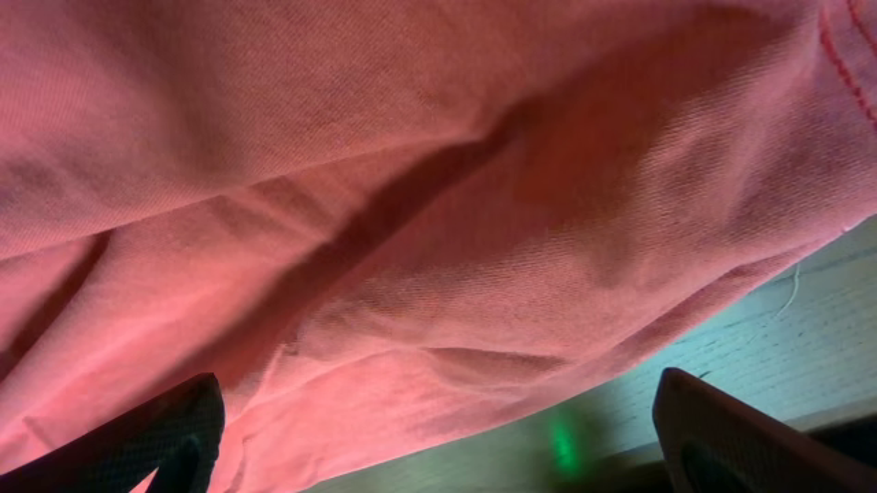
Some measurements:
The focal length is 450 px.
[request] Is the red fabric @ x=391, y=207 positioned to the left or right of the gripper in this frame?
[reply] Left
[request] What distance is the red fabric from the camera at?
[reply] Approximately 13.6 cm
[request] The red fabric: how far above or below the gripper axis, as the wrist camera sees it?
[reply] Up: 2.5 cm
